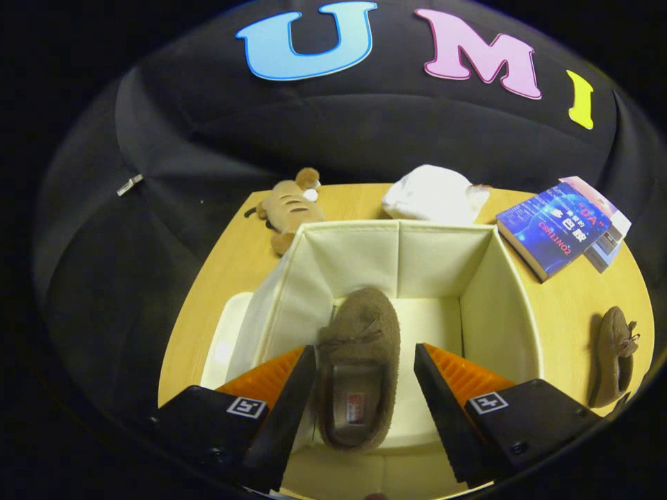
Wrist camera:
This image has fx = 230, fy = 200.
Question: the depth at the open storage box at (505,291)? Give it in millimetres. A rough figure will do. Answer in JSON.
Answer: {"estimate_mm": 153}

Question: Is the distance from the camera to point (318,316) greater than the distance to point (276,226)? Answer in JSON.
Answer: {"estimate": false}

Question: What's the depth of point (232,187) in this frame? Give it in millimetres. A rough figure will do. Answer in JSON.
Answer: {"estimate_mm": 631}

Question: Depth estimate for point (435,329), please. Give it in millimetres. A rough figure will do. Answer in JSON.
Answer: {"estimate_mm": 267}

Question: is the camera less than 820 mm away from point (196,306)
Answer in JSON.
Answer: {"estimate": true}

